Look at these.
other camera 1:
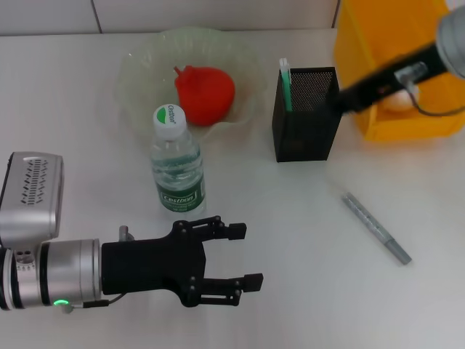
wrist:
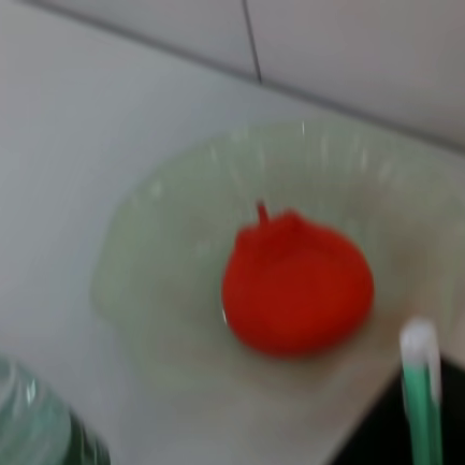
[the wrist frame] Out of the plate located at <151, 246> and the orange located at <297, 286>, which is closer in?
The orange

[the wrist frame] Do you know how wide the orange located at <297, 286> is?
Approximately 7.9 cm

